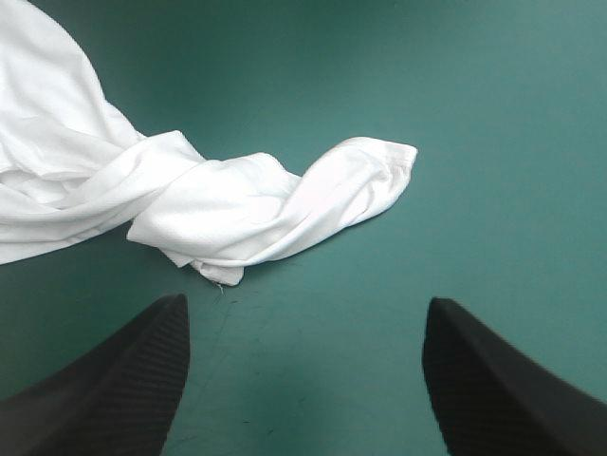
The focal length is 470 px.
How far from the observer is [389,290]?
1.278ft

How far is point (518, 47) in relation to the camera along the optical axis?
48.2 cm

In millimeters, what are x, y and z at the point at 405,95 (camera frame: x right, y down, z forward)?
(101, -108, 459)

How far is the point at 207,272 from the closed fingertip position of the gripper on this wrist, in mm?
265

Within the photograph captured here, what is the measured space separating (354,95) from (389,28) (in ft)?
0.299

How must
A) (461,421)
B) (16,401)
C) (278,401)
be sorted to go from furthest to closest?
(278,401)
(461,421)
(16,401)

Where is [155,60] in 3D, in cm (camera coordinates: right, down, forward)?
(-14.4, -14.3, 46.3)

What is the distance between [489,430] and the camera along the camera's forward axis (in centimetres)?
8.6

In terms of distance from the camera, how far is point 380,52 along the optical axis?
1.562ft

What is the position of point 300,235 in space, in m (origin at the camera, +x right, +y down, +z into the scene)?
(-0.002, 0.024, 0.387)

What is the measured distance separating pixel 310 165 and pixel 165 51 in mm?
188

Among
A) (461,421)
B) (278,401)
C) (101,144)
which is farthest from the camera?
(101,144)

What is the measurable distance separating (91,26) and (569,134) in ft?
1.569

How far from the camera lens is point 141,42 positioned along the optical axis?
46.9cm

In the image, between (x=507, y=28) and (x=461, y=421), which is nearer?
(x=461, y=421)

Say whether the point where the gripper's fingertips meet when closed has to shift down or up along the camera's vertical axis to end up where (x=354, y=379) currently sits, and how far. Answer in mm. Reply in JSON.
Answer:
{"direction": "down", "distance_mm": 102}

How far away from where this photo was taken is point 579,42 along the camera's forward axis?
1.591 feet

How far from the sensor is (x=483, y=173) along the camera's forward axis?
0.431 meters

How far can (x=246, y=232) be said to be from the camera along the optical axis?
1.252 feet

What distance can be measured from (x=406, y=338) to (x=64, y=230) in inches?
11.49

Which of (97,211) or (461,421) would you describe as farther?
(97,211)

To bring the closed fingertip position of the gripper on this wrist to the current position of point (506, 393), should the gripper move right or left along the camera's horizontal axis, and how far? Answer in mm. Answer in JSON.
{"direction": "right", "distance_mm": 33}

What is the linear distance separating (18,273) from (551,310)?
0.435m

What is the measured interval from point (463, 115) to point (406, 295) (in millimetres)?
187

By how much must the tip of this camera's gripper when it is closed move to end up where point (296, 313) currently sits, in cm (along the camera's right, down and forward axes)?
(-0.6, 5.5, 25.7)

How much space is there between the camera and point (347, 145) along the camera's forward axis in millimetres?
429
